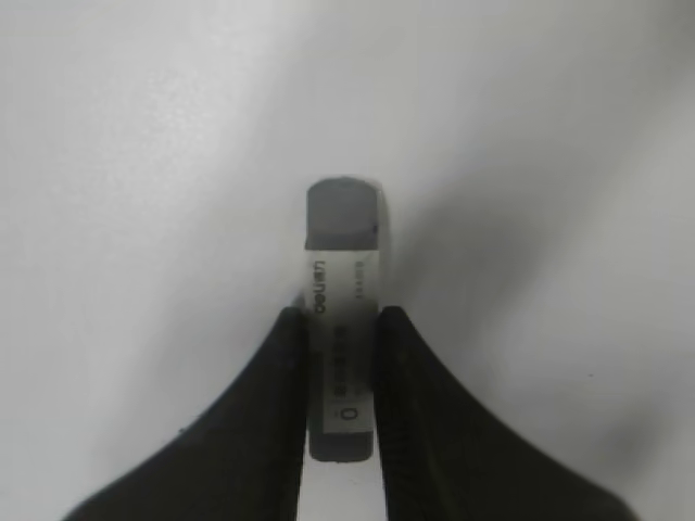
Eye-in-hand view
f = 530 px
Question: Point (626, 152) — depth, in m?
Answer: 0.124 m

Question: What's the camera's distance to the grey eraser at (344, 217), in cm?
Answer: 11.9 cm

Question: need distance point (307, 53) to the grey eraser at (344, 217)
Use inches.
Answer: 1.4 in

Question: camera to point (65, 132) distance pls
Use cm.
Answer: 11.8 cm

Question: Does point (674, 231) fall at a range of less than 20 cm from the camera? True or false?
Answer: True

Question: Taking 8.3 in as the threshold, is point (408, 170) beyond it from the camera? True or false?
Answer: False

